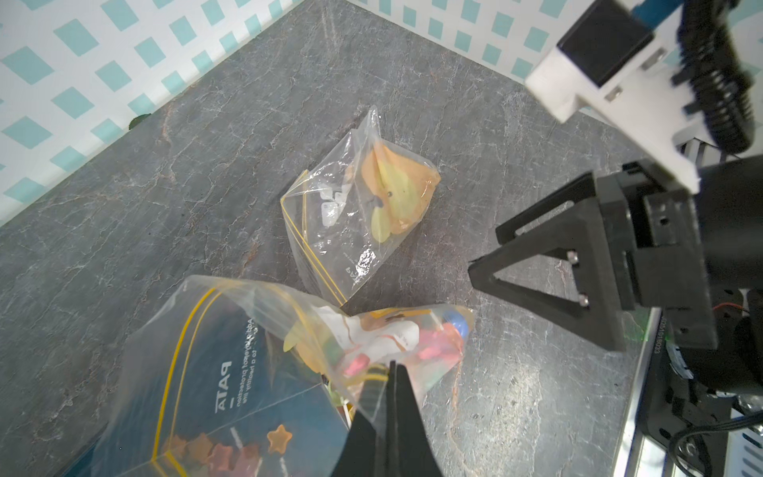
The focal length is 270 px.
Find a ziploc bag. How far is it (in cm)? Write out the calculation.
Pixel: (353, 204)
Edge pixels: (297, 264), (408, 150)
Size in the image = √((408 - 297)² + (264 - 150)²) = 159 px
True size ≈ 19.7 cm
Depth = focal length × true size / size in the image = 270 × 19.7 / 159 = 33.5 cm
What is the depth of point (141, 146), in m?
0.38
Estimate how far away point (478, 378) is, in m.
0.28
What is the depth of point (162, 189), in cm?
35.7
